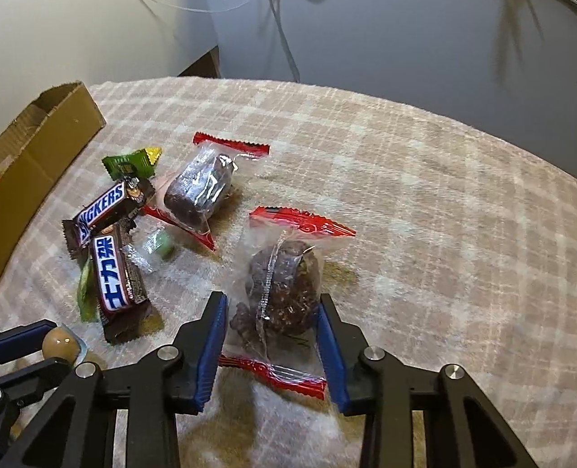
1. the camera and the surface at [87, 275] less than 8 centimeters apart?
no
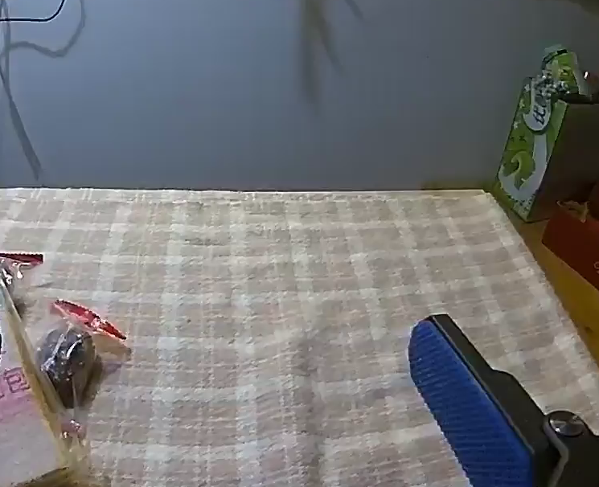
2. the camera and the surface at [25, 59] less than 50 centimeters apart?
no
